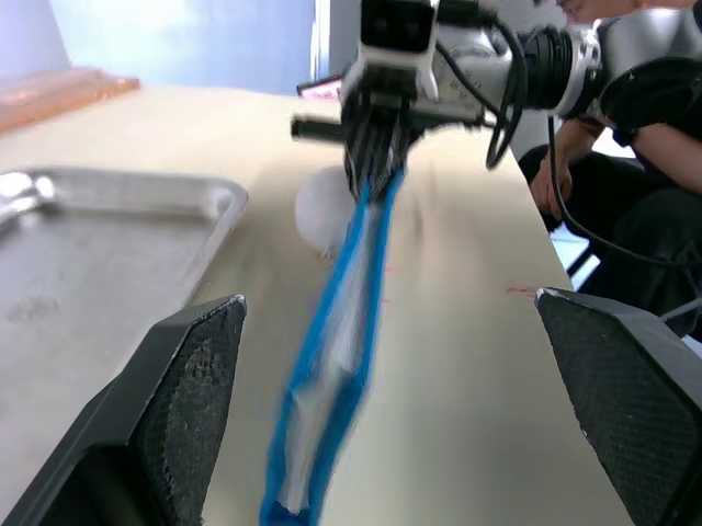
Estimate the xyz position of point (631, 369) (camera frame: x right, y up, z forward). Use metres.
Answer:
(0.045, -0.017, 0.068)

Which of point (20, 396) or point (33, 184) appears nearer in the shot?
point (20, 396)

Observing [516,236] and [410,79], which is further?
[516,236]

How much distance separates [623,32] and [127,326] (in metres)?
0.393

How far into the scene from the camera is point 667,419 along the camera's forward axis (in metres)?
0.061

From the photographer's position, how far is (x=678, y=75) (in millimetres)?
303

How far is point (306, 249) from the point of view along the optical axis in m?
0.311

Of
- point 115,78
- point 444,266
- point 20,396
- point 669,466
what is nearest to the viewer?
point 669,466

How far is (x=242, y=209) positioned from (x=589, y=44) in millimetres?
285

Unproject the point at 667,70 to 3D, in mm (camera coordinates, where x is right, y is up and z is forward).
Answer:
(223, 135, 303)

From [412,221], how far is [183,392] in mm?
305

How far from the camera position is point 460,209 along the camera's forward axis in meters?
0.379

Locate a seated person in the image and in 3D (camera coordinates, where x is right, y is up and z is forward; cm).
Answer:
[671, 157], at (61.7, 20.2, 82.4)

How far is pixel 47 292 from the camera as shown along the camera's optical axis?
269 mm

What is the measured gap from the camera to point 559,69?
0.322 meters

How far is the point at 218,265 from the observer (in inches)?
11.55

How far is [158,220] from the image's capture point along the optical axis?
1.137ft

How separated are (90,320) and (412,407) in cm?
18.9
